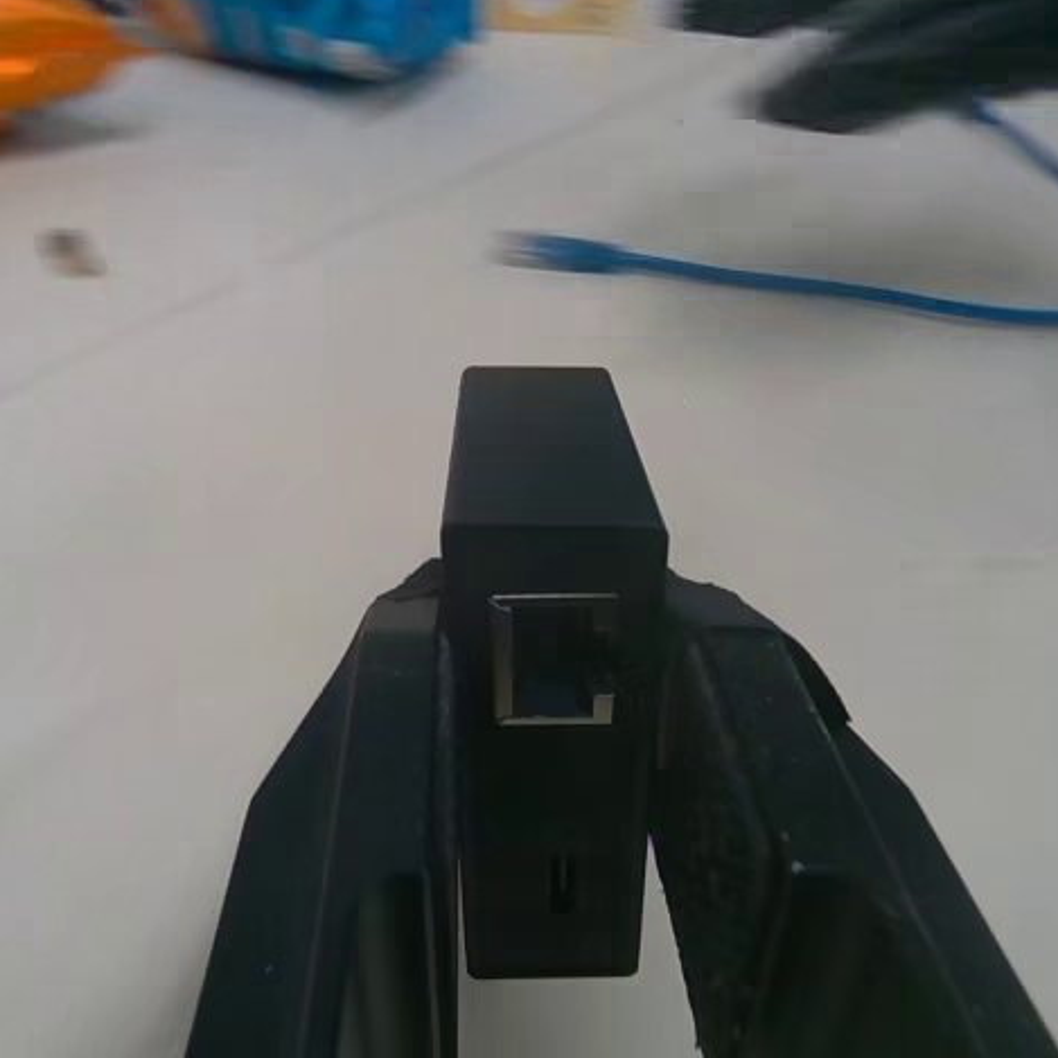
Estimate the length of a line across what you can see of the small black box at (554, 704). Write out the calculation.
Physical span: about 7.1 cm
Edges: (554, 368), (554, 975)
Span in pixels = 975 - 368 = 607 px
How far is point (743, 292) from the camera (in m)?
0.299
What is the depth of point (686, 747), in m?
0.073
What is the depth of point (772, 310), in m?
0.292
